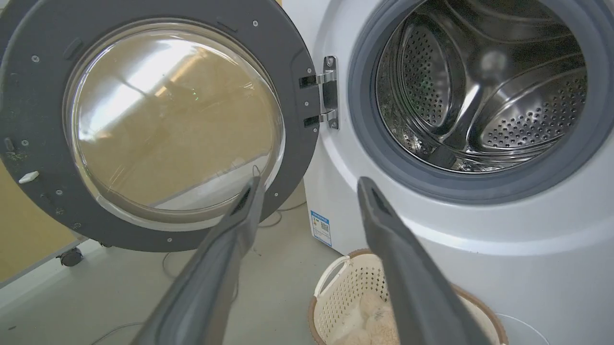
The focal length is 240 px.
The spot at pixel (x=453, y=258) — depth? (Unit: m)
0.415
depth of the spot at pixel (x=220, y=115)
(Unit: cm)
32.2
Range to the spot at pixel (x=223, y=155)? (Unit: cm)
34.5
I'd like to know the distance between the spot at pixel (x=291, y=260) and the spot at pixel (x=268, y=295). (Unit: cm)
12.3
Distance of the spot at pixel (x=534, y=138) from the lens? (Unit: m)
0.545
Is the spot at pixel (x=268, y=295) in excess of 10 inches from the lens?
Yes.
